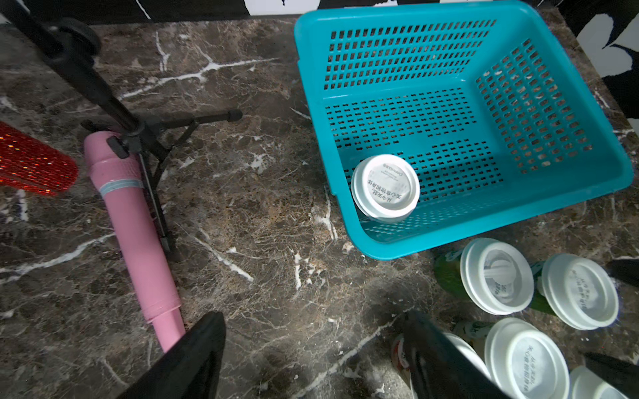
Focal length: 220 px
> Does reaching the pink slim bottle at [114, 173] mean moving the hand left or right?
It's left for the pink slim bottle at [114, 173].
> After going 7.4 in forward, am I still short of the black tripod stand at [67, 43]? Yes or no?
No
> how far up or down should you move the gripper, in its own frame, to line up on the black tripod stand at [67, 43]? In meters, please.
It's 0.104 m up in the gripper's frame.
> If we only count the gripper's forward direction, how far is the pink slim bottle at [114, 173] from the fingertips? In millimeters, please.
157 mm in the pointing direction.
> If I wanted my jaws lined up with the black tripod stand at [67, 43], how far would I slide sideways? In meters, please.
0.158 m to the left, roughly.
